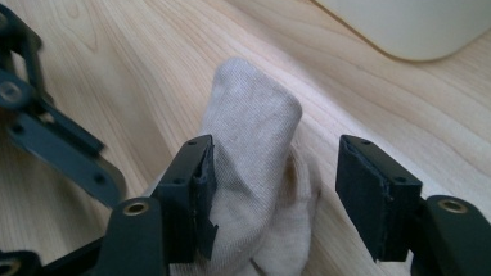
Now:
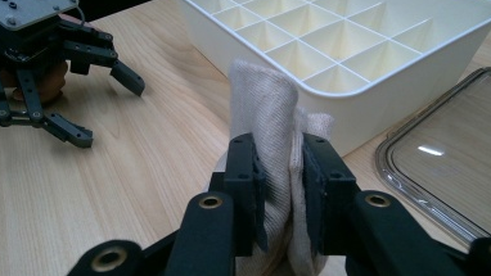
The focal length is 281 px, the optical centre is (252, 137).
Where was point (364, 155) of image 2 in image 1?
[487, 50]
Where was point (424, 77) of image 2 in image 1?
out of view
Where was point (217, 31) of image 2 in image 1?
out of view
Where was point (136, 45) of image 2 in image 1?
out of view
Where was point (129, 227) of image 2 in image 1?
hidden
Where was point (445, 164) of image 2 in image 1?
out of view
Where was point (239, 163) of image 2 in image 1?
on the gripper
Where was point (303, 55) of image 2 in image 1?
out of view
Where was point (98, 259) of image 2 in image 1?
on the gripper
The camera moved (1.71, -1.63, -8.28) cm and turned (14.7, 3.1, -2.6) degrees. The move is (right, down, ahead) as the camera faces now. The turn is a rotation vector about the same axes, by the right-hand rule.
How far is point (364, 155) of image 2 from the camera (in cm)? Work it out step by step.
In image 1: (487, 50)
Lens distortion: small
Without the rotation = (487, 50) rotated by (-14.7, -3.1, 2.6) degrees = (456, 136)
Shift in x = 456 - 364 = 92 px
Pixels from centre = 456 - 252 = 204 px
Depth = (focal length * move right - pixels from centre * move ahead) / shift = (281 * 1.71 - 204 * (-8.28)) / 92 = (480.51 - (-1689.12)) / 92 = 2169.63 / 92 = 23.6 cm
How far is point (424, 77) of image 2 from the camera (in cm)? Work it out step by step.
In image 1: out of view, so can't triangulate
Depth ~ 21.5 cm
